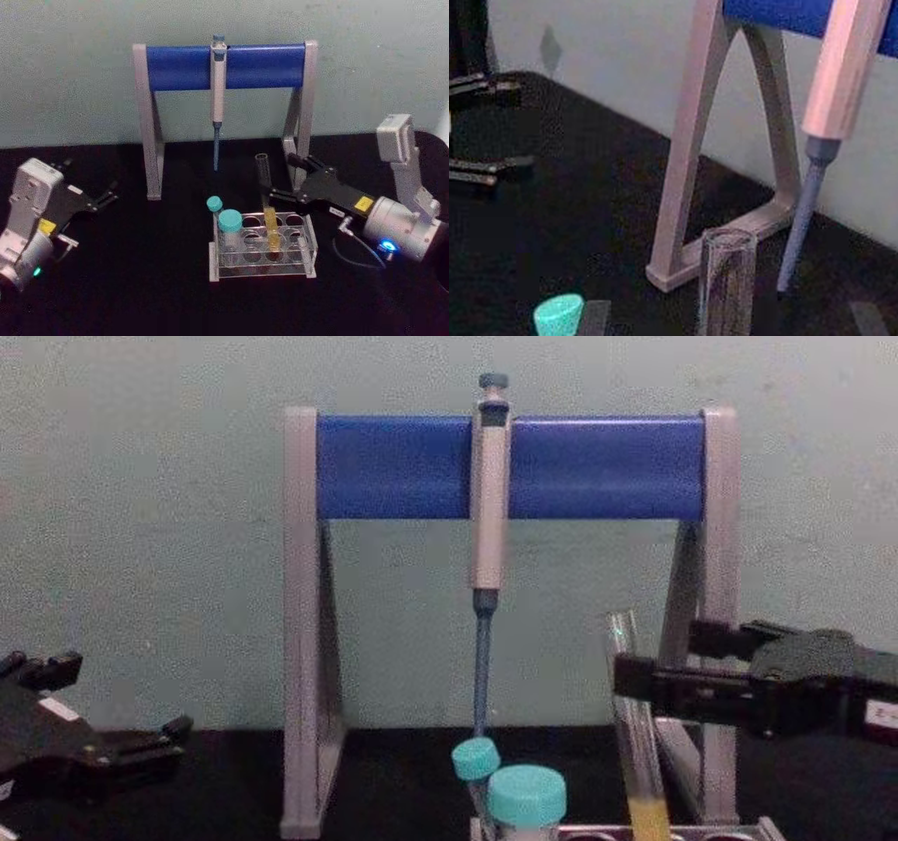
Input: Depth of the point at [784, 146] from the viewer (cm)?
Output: 49.1
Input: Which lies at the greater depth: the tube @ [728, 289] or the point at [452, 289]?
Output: point at [452, 289]
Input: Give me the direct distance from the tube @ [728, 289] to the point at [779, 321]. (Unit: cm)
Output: 23.6
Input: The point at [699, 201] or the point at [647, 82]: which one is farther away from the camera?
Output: point at [647, 82]
